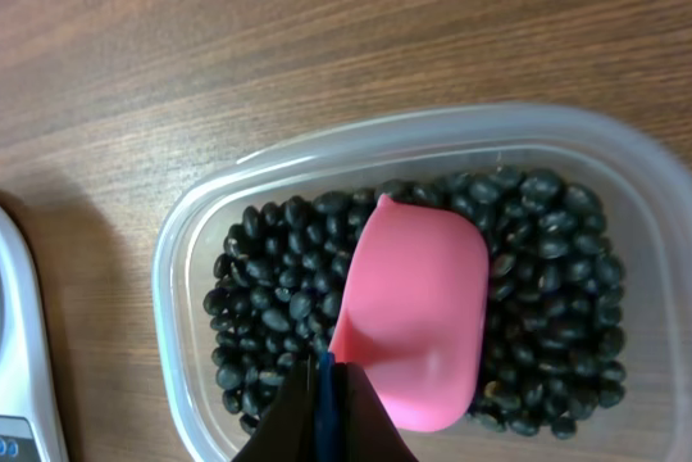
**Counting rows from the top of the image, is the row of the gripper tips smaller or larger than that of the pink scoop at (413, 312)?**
Larger

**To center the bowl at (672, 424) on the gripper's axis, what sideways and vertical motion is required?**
Right: 128 millimeters / down: 58 millimeters

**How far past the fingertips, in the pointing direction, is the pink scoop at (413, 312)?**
Around 28 millimeters

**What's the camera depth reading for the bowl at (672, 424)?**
Around 153 millimeters

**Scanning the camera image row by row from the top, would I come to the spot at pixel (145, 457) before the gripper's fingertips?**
No

